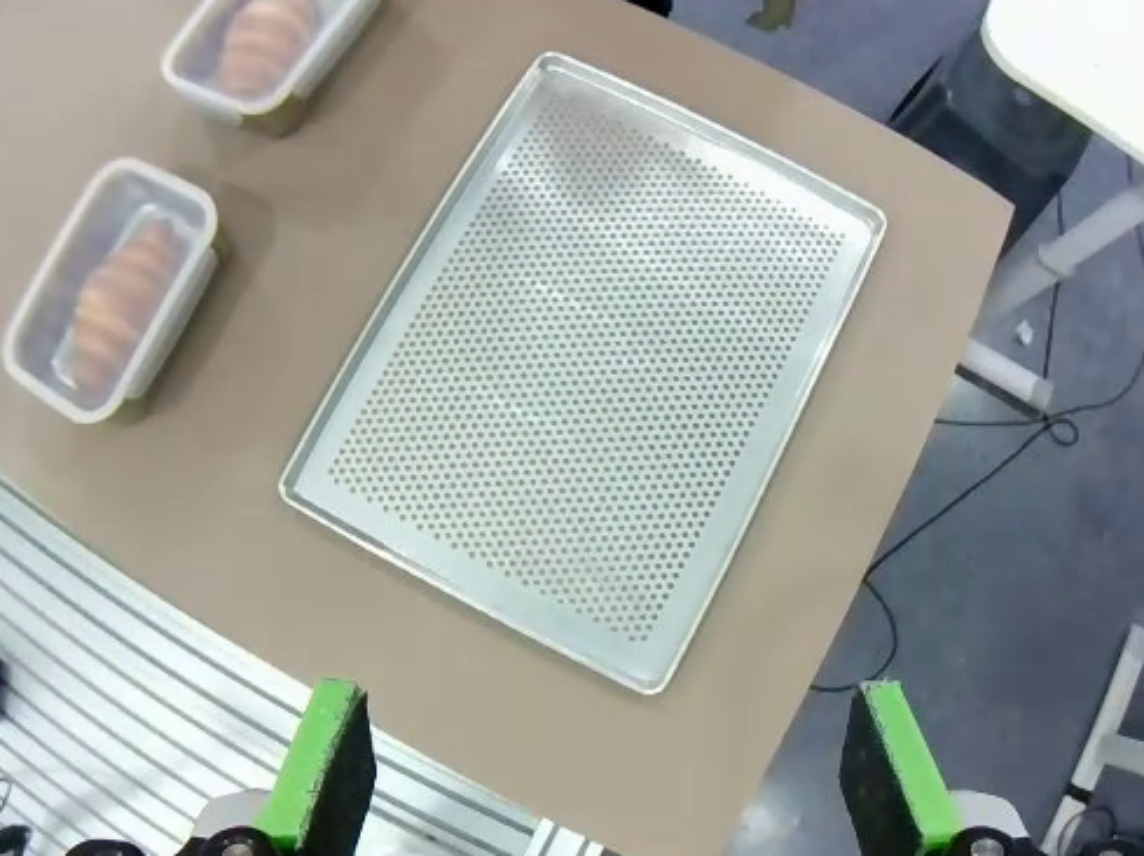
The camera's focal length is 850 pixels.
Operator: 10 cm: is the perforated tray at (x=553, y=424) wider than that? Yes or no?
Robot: Yes.
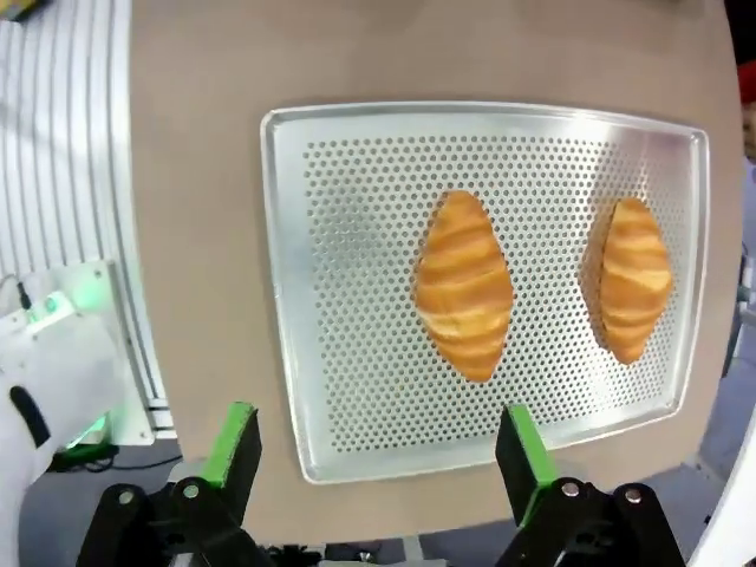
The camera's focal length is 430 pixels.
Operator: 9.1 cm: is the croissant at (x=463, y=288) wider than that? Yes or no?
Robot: No.
